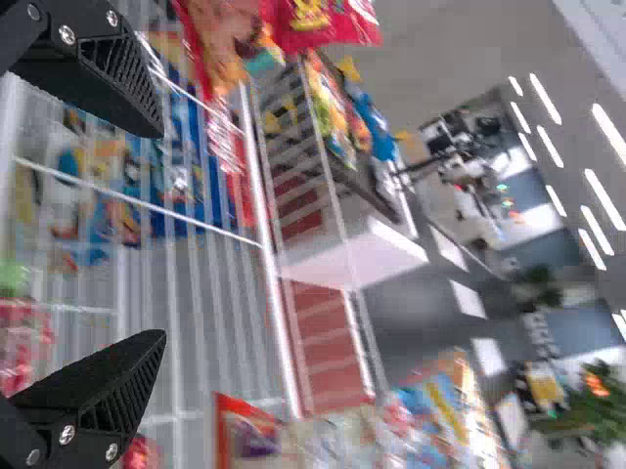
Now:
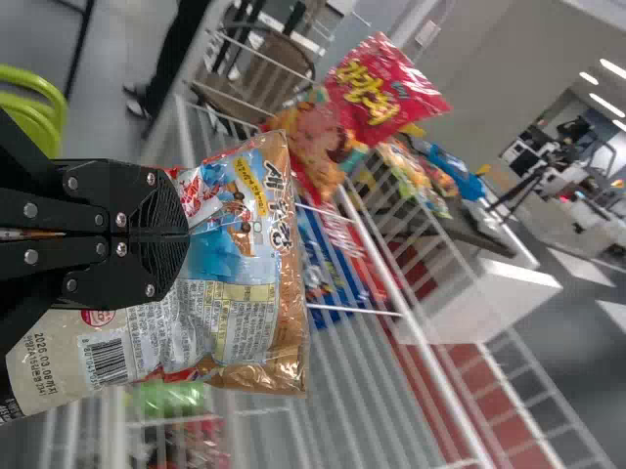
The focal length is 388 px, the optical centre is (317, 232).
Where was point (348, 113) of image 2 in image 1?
[271, 3]
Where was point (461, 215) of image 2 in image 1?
[366, 170]
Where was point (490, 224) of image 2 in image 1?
[388, 187]
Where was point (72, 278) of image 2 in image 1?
on the gripper
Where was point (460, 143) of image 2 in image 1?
[389, 101]
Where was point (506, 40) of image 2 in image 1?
[465, 14]
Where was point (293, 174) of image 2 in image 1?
[188, 51]
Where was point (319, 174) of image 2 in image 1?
[217, 63]
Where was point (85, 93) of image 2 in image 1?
out of view
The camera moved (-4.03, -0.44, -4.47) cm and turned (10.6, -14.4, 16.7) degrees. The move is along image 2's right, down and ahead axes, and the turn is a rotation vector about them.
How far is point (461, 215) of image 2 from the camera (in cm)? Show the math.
In image 1: (366, 170)
Lens distortion: small
With the camera's turn undone = (366, 170) rotated by (-10.6, 14.4, -16.7) degrees = (457, 214)
Shift in x = 457 − 461 = -4 px, too small to triangulate
Estimated depth ≈ 147.6 cm
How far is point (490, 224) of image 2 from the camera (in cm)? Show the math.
In image 1: (388, 187)
Lens distortion: small
With the camera's turn undone = (388, 187) rotated by (-10.6, 14.4, -16.7) degrees = (487, 223)
Shift in x = 487 − 490 = -3 px, too small to triangulate
Estimated depth ≈ 156.2 cm
